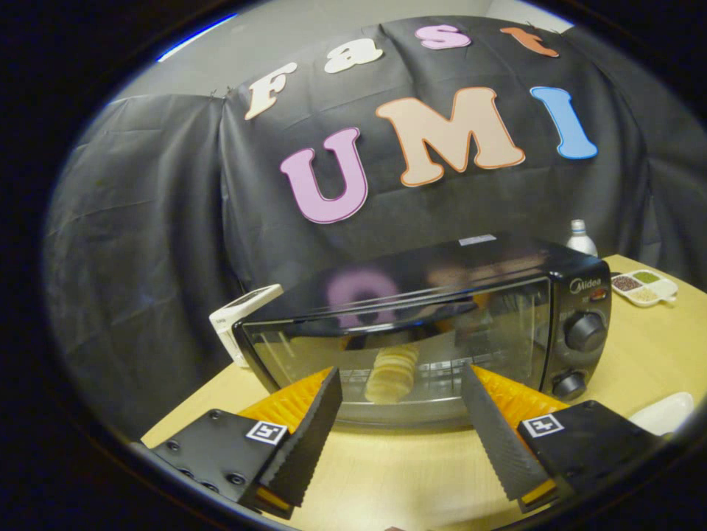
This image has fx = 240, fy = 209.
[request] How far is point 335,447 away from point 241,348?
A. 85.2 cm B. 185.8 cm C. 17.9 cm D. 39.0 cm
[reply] C
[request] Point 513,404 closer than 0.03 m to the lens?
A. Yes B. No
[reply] B
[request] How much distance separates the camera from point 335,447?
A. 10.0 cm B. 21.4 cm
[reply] B
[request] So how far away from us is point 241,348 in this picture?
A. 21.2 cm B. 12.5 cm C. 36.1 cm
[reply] A
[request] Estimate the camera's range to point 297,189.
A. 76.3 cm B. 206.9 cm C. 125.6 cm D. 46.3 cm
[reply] A
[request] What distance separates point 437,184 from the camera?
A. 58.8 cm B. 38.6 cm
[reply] A
